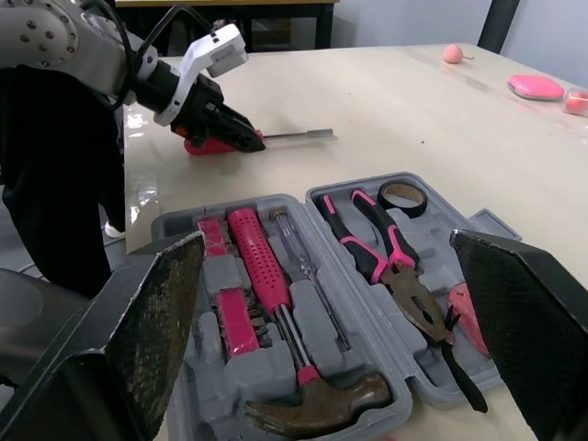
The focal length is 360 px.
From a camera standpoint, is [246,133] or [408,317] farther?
[246,133]

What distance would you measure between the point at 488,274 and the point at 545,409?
0.028 meters

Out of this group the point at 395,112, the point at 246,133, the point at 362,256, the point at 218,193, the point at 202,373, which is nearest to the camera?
the point at 202,373

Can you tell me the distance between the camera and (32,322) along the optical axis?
304 mm

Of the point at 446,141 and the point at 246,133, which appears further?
the point at 446,141

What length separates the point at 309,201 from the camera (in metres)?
0.307

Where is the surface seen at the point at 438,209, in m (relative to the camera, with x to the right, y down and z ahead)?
(0.128, -0.006, 0.313)

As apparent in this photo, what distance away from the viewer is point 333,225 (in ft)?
0.955

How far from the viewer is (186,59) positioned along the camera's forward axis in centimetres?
35.4

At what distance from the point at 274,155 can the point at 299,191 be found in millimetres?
71

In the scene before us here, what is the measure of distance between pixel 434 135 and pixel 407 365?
13.20 inches

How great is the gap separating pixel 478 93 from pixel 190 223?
533mm

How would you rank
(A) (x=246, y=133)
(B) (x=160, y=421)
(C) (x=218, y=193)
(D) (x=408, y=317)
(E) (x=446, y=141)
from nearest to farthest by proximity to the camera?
(B) (x=160, y=421)
(D) (x=408, y=317)
(C) (x=218, y=193)
(A) (x=246, y=133)
(E) (x=446, y=141)

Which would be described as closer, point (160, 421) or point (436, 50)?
point (160, 421)

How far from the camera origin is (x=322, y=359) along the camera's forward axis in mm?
205

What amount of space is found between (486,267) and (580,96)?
61.6cm

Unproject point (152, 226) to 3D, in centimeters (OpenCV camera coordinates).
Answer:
(-11.3, 0.8, 28.6)

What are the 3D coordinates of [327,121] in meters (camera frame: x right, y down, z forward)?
(0.045, -0.123, 0.468)

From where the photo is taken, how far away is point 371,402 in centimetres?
18.5

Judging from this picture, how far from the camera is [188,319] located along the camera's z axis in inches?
3.39

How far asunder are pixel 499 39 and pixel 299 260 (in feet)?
2.822

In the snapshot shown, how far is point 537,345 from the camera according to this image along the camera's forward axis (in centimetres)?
6.6

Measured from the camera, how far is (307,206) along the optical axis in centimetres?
30.6
